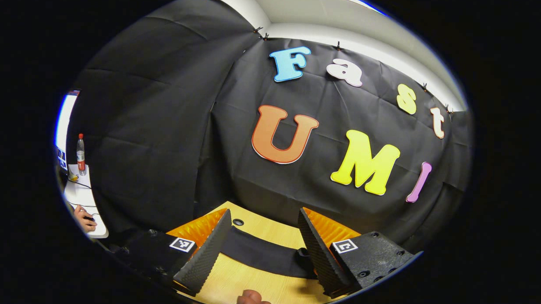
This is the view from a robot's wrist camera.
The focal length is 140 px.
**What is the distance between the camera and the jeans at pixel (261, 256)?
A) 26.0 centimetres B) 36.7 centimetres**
B)

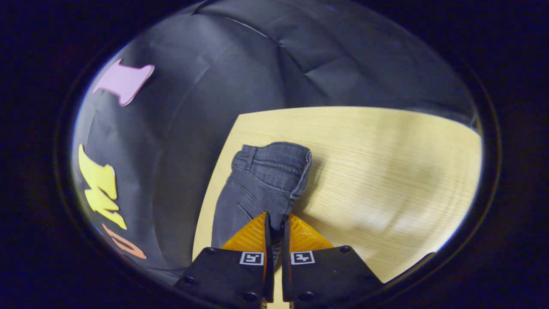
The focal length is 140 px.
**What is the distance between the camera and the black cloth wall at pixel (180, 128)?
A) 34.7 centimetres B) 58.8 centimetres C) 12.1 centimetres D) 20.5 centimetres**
A)

